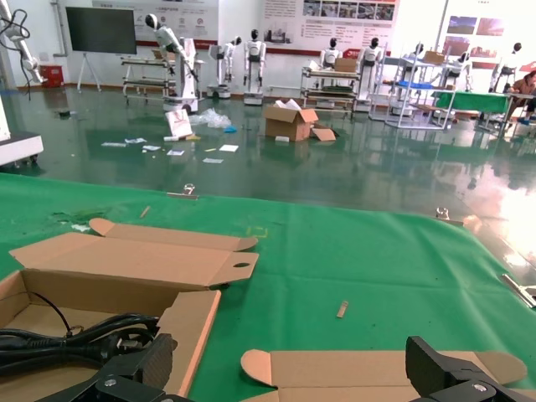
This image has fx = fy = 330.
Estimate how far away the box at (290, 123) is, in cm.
427.5
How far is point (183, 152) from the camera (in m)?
3.505
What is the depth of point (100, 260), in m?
0.448
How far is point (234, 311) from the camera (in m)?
0.432
